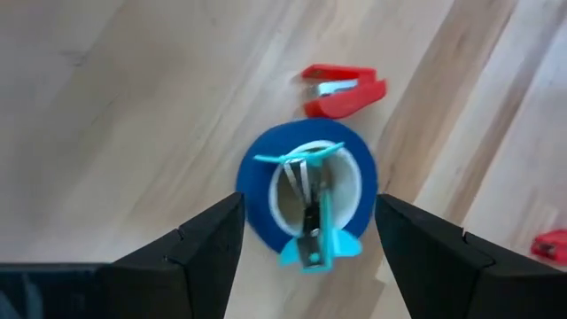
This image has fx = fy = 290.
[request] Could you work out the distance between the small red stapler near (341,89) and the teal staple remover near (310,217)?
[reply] 68 mm
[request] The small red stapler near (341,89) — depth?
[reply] 147 mm
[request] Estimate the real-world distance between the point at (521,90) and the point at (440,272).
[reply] 212 mm
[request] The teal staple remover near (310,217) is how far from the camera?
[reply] 121 mm
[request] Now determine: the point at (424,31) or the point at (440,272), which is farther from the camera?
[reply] the point at (424,31)
